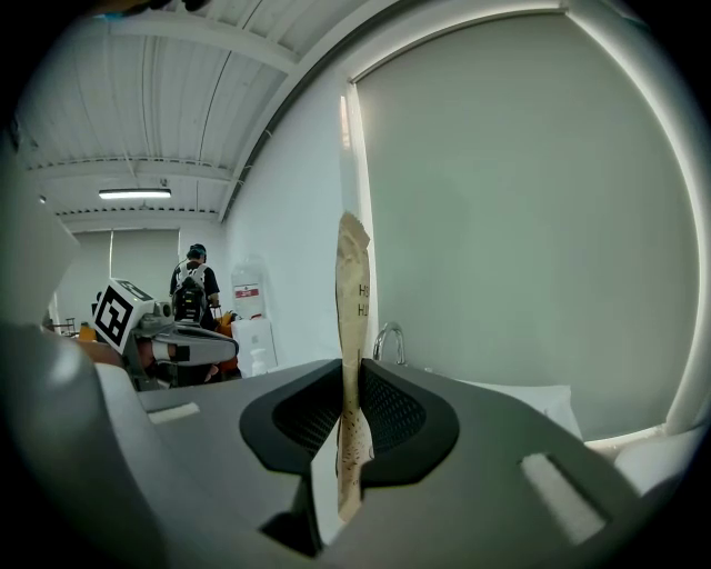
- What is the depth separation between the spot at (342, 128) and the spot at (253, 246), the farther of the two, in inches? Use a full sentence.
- The extra depth of the spot at (253, 246) over the spot at (342, 128) is 32.0 in.
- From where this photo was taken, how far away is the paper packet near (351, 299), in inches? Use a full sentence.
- The distance between the camera and the paper packet near (351, 299) comes out to 4.3 in.
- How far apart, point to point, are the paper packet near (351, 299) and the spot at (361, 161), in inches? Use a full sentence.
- The distance from the paper packet near (351, 299) to the spot at (361, 161) is 35.9 in.
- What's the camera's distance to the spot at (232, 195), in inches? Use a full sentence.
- The camera sees the spot at (232, 195) at a depth of 88.9 in.
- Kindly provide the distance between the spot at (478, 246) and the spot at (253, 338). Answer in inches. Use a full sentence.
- A string stretched from the spot at (478, 246) to the spot at (253, 338) would measure 60.6 in.
